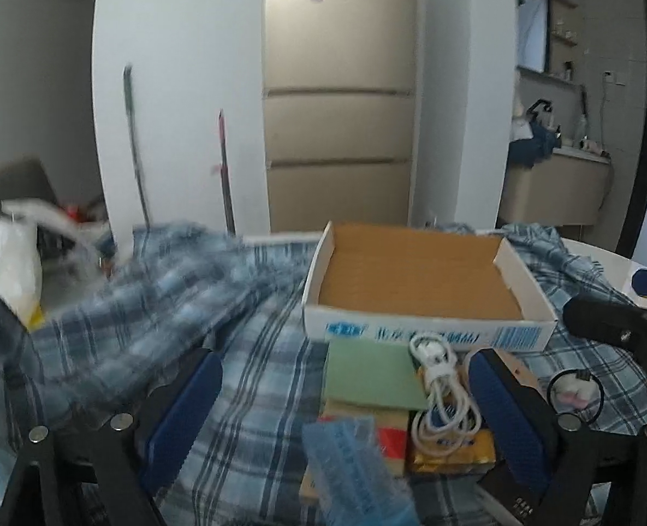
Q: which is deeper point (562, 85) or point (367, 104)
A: Point (562, 85).
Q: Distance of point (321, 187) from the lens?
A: Roughly 1.17 metres.
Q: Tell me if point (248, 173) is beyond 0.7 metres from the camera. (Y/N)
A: Y.
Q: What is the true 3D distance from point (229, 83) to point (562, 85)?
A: Roughly 1.98 metres.
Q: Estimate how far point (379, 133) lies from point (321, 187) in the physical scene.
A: Roughly 0.28 metres.
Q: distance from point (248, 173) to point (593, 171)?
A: Roughly 1.82 metres.
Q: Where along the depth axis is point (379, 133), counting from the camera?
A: Roughly 1.10 metres.
